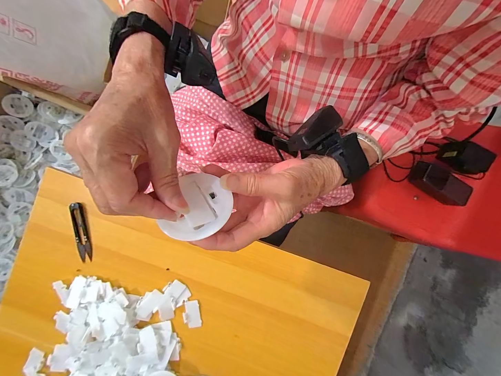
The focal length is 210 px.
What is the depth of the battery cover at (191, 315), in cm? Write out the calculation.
Opposite edges: (188, 300), (193, 328)
Actual span ≈ 4.8 cm
Apparent span = √((193 - 188)² + (328 - 300)²) = 28 px
Distance from the camera = focal length × actual span / apparent span = 210 × 4.8 / 28 = 36.0 cm
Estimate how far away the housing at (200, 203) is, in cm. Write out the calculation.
Opposite edges: (215, 175), (181, 241)
Actual span ≈ 6.7 cm
Apparent span = √((215 - 181)² + (241 - 175)²) = 74 px
Distance from the camera = focal length × actual span / apparent span = 210 × 6.7 / 74 = 19.0 cm
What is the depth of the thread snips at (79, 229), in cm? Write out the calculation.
Opposite edges: (73, 202), (85, 262)
Actual span ≈ 10.5 cm
Apparent span = √((85 - 73)² + (262 - 202)²) = 61 px
Distance from the camera = focal length × actual span / apparent span = 210 × 10.5 / 61 = 36.1 cm
